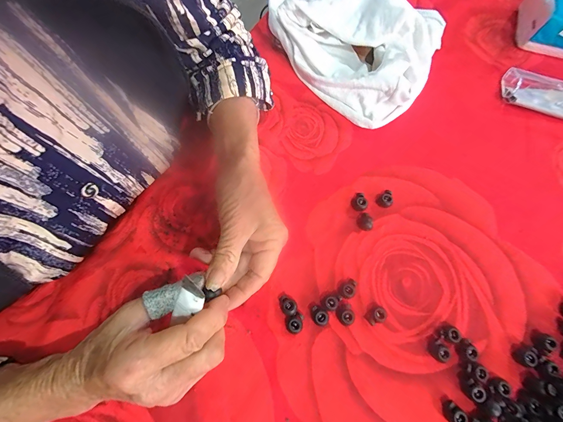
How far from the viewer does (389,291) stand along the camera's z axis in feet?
0.888

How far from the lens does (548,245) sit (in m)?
0.283

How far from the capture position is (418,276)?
0.902 ft

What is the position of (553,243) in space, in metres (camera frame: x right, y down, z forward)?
(0.286, 0.034, 0.283)

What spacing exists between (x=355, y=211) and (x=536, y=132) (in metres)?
0.253

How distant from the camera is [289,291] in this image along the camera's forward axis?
0.270m

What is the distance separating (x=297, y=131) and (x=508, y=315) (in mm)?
293

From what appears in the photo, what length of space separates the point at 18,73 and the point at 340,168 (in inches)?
10.80

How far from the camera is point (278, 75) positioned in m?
0.358

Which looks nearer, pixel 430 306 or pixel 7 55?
pixel 7 55

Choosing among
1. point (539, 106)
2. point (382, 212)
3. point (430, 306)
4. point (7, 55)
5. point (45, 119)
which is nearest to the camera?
point (7, 55)

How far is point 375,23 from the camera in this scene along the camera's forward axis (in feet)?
1.065

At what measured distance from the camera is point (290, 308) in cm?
25.5

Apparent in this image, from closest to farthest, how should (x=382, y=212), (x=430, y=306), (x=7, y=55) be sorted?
(x=7, y=55) → (x=430, y=306) → (x=382, y=212)

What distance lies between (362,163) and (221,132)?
0.537 ft

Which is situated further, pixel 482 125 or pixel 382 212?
pixel 482 125

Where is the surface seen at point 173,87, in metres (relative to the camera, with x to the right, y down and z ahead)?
(-0.104, -0.118, 0.258)

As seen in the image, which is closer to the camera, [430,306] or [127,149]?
[127,149]

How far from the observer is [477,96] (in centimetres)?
35.1

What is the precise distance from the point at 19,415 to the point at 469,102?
53.4 cm

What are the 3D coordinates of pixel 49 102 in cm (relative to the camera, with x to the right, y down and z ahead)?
(-14.9, -7.0, 17.4)

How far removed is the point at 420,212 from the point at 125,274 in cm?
31.4

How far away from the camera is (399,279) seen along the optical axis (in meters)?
0.274
